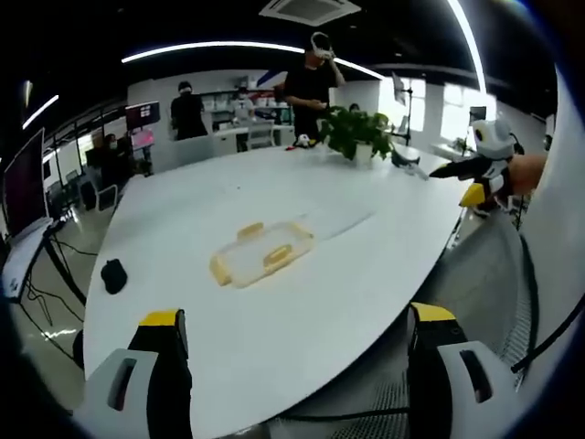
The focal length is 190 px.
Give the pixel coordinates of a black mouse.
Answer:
(112, 274)

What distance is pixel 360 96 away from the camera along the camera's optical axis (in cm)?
539.3

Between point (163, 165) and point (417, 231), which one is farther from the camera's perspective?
point (163, 165)

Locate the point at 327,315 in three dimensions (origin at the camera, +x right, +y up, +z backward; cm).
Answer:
(4.2, -13.3, -24.5)

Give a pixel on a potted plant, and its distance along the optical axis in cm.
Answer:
(355, 134), 77.0 cm

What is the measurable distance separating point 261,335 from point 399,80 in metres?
2.605

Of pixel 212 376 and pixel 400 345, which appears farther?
pixel 400 345

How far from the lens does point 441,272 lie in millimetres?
306

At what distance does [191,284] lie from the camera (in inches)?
11.11

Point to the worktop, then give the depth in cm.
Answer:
(274, 302), 26.5 cm

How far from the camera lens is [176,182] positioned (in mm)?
738

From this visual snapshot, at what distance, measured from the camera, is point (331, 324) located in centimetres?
23.3

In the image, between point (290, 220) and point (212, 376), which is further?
point (290, 220)

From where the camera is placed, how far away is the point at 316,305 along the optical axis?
0.262m

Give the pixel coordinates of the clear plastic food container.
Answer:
[260,251]

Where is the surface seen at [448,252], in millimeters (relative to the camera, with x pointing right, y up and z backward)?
(322, -69, -317)

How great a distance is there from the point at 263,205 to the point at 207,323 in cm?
35.5

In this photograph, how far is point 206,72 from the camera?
3.411m

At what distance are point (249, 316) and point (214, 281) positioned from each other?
9.6 cm

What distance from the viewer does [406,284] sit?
11.03 inches

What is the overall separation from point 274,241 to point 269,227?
0.055 metres
